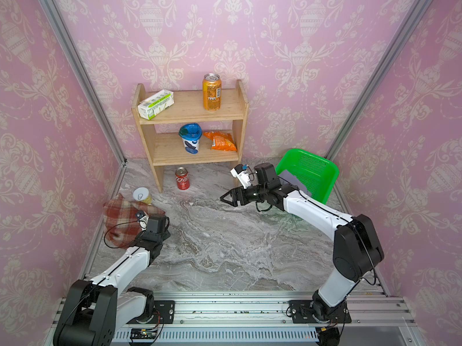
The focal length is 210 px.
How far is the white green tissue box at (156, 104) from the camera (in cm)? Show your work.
Edges: (138, 115), (173, 93)
Real size: about 15.3 cm
Size in the image = sqrt((173 - 138)^2 + (115 - 93)^2) = 41 px
Depth = focal length * real size / size in the image = 210 * 15.3 / 41 = 78.4 cm
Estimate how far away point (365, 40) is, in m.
0.787
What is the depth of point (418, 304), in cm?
72.3
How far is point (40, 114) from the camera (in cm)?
69.2
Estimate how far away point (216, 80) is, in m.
0.710
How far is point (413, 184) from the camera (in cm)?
75.3
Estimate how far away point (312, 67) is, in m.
0.863
